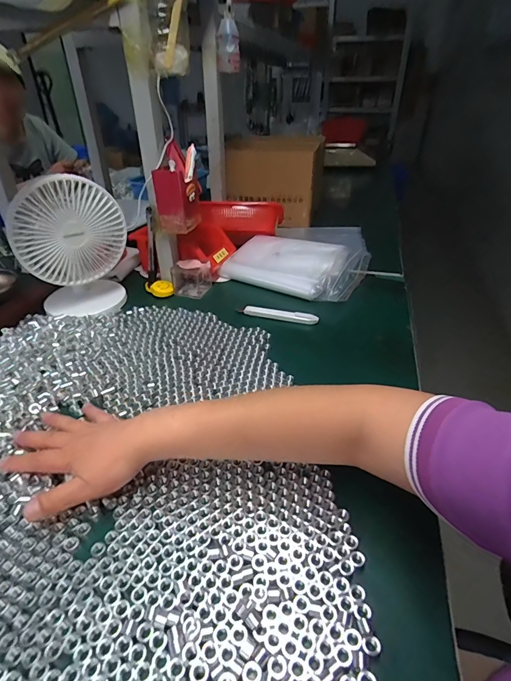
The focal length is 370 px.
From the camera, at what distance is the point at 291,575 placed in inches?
11.68

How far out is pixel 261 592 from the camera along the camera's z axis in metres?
0.29

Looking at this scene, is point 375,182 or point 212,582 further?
point 375,182

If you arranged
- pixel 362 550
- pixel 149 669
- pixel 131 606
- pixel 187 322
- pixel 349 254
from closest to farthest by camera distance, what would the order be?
pixel 149 669
pixel 131 606
pixel 362 550
pixel 187 322
pixel 349 254

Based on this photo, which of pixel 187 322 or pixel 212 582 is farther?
pixel 187 322

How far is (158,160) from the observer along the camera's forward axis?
0.61 meters

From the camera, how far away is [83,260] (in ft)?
1.98

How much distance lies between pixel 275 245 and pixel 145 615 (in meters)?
0.65

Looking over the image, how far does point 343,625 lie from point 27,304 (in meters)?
0.69

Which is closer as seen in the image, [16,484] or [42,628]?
[42,628]

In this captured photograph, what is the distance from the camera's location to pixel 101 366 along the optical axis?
0.52 meters

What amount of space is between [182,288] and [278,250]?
20.8 cm

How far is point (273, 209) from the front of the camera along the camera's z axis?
30.92 inches

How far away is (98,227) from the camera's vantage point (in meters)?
0.59

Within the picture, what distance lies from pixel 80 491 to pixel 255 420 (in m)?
0.16

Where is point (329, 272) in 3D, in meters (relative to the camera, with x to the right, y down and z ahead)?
(0.135, -0.123, 0.684)

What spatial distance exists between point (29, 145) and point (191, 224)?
1.18m

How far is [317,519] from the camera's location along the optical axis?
335mm

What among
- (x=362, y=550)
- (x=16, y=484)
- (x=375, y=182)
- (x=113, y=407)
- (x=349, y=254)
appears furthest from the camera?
(x=375, y=182)

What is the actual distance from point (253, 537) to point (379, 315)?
432 millimetres

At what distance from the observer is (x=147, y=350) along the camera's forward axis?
1.811ft

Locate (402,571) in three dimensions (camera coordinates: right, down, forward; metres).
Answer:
(0.117, 0.184, 0.298)

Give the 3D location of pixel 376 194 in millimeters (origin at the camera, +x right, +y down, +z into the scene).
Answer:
(518, -624, 1603)
